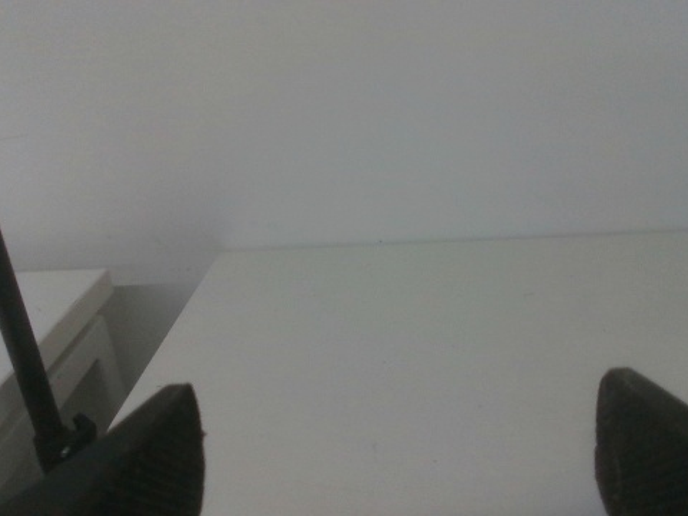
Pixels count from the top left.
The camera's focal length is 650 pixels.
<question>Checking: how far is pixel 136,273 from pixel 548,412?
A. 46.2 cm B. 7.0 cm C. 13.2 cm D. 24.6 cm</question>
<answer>A.</answer>
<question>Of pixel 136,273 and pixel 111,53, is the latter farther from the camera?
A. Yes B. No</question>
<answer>B.</answer>
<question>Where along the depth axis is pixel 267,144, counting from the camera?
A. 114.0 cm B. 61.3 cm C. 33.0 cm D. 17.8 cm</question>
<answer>B.</answer>
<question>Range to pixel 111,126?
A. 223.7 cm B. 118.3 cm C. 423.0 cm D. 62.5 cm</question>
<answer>D.</answer>
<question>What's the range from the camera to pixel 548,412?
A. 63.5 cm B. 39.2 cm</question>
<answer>B.</answer>
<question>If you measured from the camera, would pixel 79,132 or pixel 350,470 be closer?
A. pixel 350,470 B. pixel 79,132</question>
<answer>A.</answer>
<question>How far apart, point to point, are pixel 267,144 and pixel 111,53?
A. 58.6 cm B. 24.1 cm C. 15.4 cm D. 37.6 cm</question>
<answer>C.</answer>
